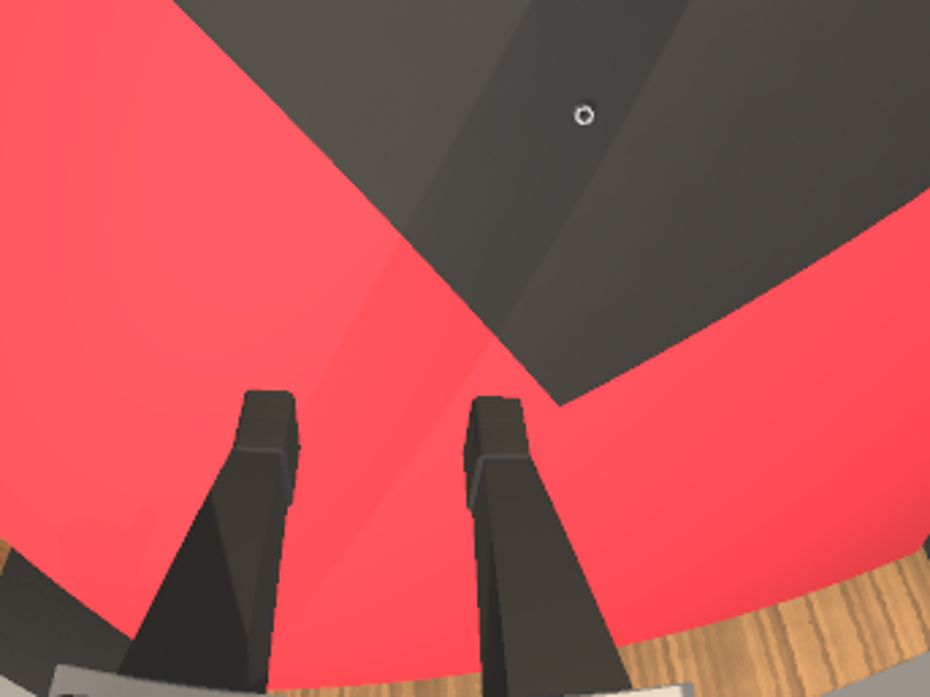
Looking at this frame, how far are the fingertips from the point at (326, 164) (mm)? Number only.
256

